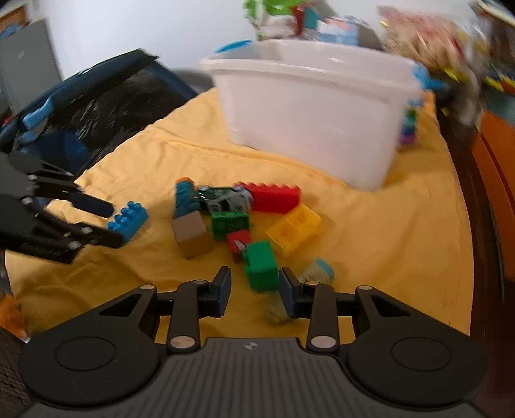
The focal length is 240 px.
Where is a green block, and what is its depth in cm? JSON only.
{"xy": [260, 265], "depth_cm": 17.5}
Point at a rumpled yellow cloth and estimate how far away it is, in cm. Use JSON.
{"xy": [370, 225], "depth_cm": 22.1}
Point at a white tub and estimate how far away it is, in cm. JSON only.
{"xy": [308, 122], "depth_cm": 24.2}
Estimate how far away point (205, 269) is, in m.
0.208
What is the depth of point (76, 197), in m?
0.199
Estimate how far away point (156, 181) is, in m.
0.307
